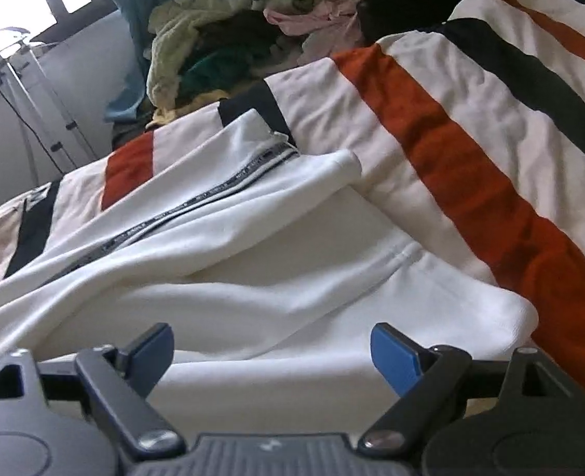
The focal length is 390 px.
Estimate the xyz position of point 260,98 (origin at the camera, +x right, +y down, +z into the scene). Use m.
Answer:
(-0.049, -0.221, 0.586)

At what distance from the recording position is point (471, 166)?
38.2cm

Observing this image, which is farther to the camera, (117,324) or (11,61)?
(11,61)

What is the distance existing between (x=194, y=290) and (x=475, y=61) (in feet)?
1.695

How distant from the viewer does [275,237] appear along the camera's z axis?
35.6 centimetres

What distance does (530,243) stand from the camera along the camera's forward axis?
29.3 cm

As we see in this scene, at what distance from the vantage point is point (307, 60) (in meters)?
1.124

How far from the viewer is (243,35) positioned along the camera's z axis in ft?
3.819

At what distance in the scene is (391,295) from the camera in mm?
296

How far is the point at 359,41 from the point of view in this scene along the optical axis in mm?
1086

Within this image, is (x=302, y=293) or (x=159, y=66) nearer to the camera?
(x=302, y=293)

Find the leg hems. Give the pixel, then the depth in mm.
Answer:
(474,300), 258 mm

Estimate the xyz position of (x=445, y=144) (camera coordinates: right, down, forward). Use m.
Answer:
(0.179, -0.108, 0.415)

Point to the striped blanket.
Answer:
(526, 149)

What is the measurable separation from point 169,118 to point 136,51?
0.498m

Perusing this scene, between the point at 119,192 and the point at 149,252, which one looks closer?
the point at 149,252

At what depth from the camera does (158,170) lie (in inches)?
21.57

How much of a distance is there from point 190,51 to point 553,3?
3.596 ft

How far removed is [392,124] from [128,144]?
1.456ft
